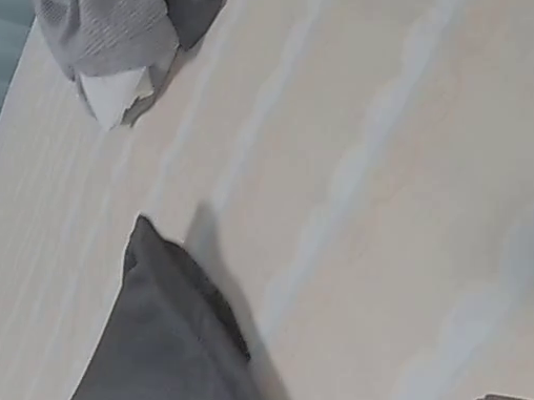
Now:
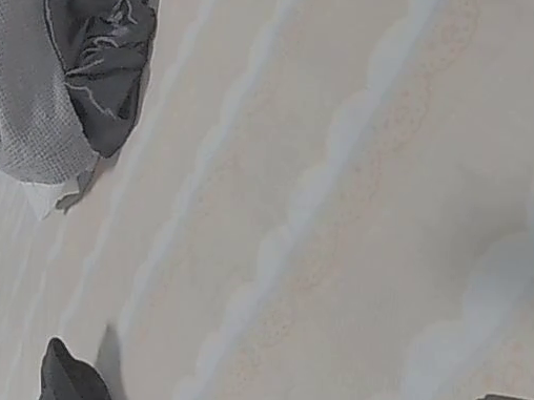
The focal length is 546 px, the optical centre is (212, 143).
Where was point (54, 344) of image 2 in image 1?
[142, 224]
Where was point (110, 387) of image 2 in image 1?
[207, 267]
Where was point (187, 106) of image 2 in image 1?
out of view
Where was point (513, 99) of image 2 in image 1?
out of view
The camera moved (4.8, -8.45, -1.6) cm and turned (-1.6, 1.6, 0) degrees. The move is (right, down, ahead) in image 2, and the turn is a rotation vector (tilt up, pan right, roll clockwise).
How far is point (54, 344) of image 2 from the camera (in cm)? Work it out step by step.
Match in image 1: (142, 224)
Lens distortion: too large to triangulate
Depth by eye ≈ 29.9 cm
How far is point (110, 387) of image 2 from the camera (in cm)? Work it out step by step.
Match in image 1: (207, 267)
Lens distortion: too large to triangulate
Depth by eye ≈ 30.0 cm
